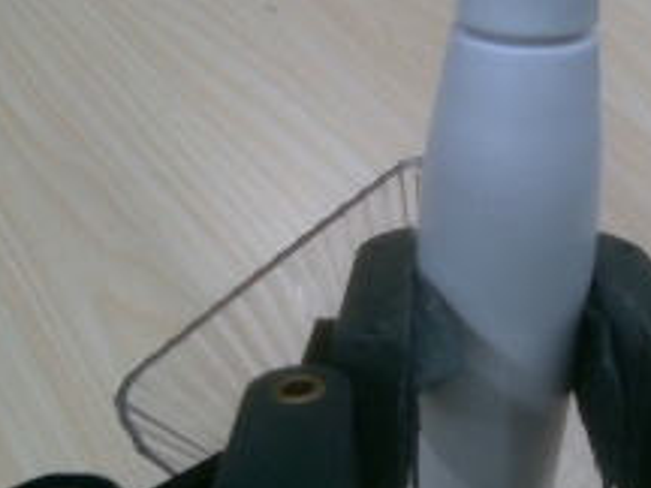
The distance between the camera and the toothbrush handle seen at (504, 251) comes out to 8.0 cm.
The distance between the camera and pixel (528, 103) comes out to 7.3 cm.
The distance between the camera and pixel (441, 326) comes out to 8.8 cm.
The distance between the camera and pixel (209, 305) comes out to 27.7 cm.
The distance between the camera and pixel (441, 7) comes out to 34.3 cm.
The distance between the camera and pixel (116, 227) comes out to 30.2 cm.
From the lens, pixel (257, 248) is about 28.6 cm away.
